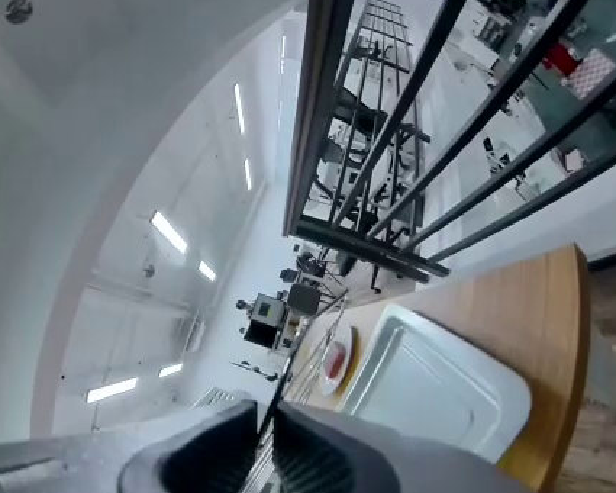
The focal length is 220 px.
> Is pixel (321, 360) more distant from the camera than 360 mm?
yes
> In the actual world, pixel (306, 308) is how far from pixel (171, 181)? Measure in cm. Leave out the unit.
324.7
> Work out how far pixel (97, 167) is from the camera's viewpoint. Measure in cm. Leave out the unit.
110.4
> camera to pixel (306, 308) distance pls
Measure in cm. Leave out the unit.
276.4
